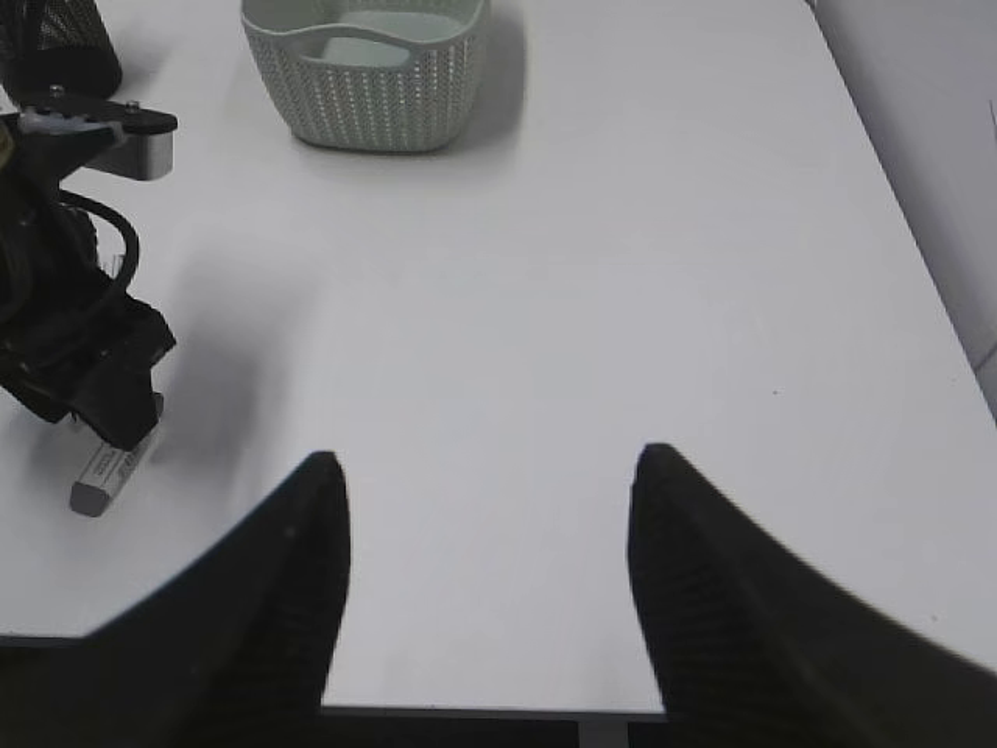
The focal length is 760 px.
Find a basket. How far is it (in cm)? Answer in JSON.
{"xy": [362, 74], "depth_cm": 46.0}
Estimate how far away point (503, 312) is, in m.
0.432
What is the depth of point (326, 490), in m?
0.103
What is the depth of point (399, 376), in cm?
40.4
